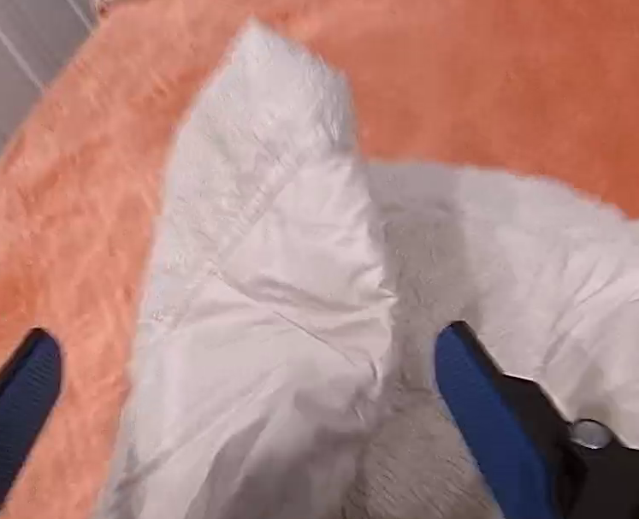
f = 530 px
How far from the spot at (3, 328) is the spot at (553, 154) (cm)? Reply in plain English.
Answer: The straight-line distance between the spot at (553, 154) and the spot at (3, 328) is 58.0cm.
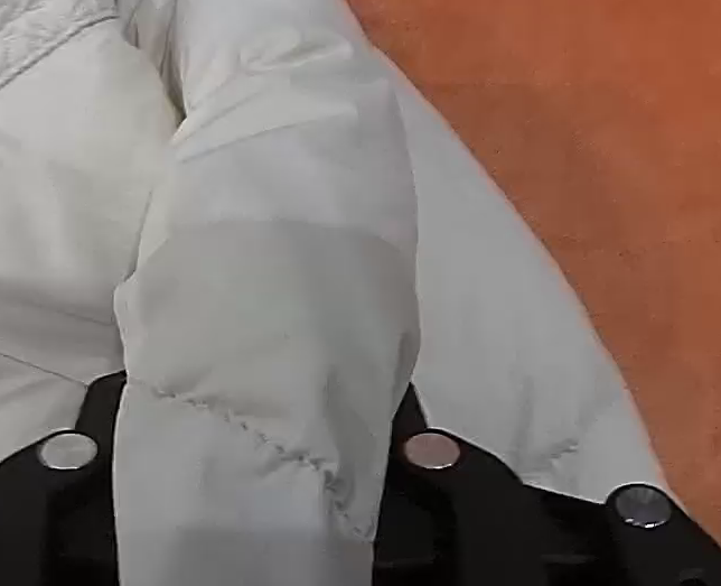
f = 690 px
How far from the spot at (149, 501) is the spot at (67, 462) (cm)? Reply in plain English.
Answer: The straight-line distance between the spot at (67, 462) and the spot at (149, 501) is 1.5cm.
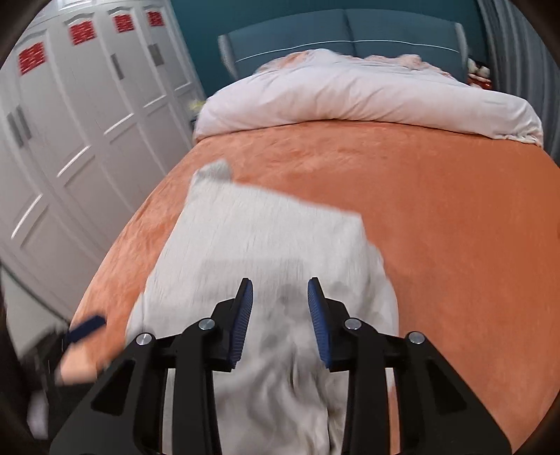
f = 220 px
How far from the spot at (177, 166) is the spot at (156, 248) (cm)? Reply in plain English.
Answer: The straight-line distance between the spot at (156, 248) and the spot at (177, 166) is 44.5cm.
